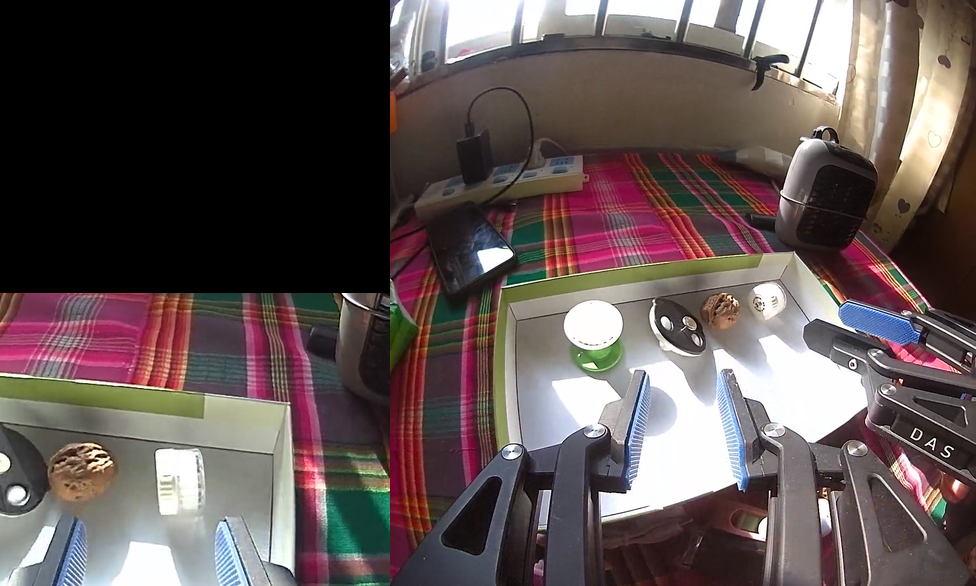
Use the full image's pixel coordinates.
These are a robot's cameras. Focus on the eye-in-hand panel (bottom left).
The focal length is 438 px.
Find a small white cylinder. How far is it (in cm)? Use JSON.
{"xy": [180, 481], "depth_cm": 17.4}
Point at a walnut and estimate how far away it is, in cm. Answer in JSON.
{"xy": [80, 469], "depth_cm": 18.1}
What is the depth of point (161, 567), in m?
0.17
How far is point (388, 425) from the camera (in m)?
0.22
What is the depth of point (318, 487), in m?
0.20
